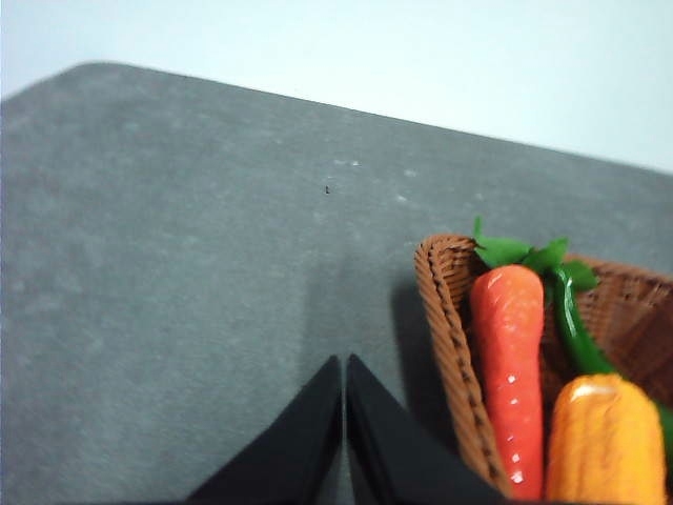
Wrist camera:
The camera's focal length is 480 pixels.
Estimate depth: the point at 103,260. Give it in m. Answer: 0.325
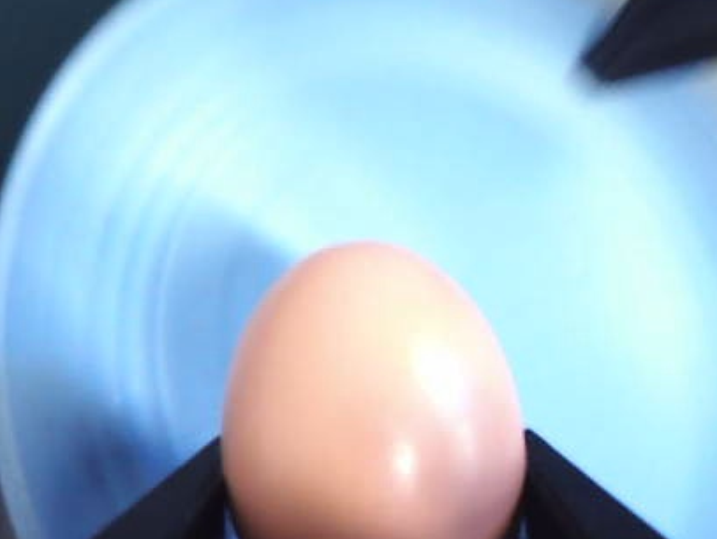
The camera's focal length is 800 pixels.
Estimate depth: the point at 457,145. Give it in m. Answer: 0.241
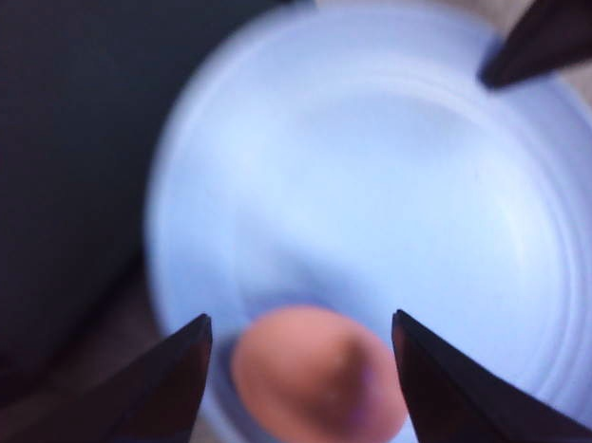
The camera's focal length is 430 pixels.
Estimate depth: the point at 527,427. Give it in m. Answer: 0.069
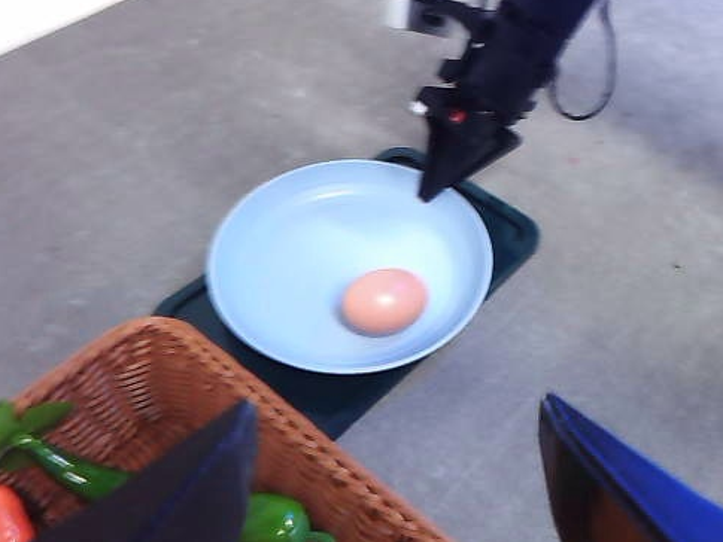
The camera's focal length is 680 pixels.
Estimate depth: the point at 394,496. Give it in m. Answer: 0.344
